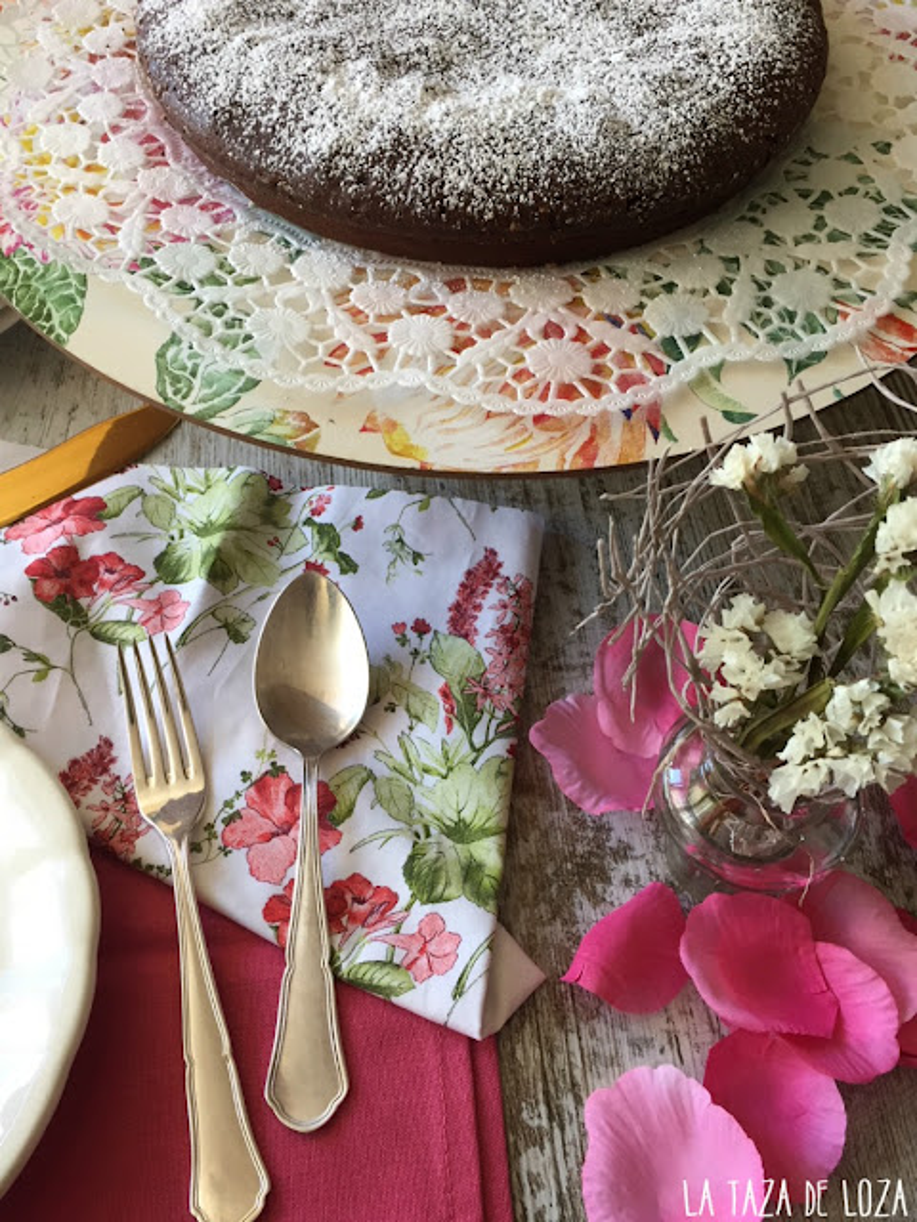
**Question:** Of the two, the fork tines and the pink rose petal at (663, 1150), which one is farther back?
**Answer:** the fork tines

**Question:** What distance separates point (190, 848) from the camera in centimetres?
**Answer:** about 53.9 centimetres

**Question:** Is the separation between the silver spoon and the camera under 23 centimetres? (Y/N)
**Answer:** N

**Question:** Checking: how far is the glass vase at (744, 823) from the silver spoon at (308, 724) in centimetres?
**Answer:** about 14.2 centimetres

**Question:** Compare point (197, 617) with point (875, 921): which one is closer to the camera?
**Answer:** point (875, 921)

